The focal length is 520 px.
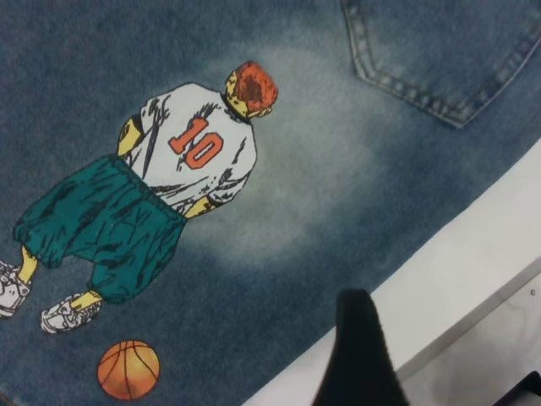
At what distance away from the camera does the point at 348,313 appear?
11.3cm
